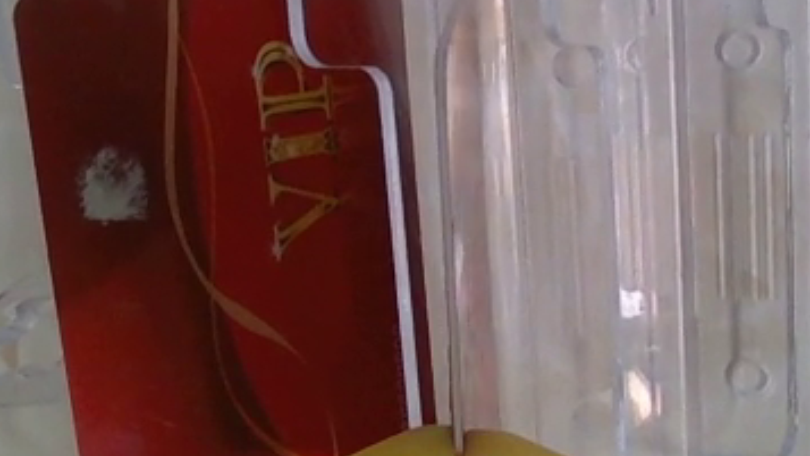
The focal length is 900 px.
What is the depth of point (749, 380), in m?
0.169
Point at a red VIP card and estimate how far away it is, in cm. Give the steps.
Location: (214, 184)
Edges: (52, 286), (394, 235)
Apparent size = √((394 - 52)² + (286 - 235)²) = 346 px
Physical size ≈ 4.5 cm
Depth = focal length × physical size / apparent size = 900 × 4.5 / 346 = 11.7 cm
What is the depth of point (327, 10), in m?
0.109
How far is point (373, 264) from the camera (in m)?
0.115
